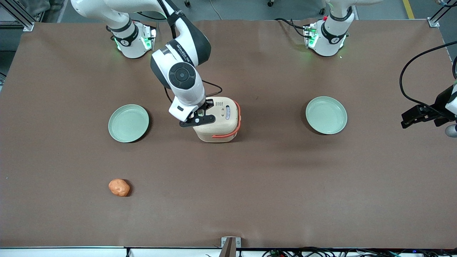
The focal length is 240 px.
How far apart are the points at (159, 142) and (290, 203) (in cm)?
66.1
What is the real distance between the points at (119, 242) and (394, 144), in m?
1.296
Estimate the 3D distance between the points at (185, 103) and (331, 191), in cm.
75.2
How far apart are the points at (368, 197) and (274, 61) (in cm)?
79.5
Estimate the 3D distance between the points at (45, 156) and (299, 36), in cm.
143.5
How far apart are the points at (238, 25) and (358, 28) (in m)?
0.682
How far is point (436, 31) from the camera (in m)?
1.335
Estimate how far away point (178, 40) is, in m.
0.640
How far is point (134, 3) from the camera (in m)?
0.618
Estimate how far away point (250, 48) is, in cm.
128.9
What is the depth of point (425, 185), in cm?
102.7
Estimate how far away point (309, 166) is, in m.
1.070
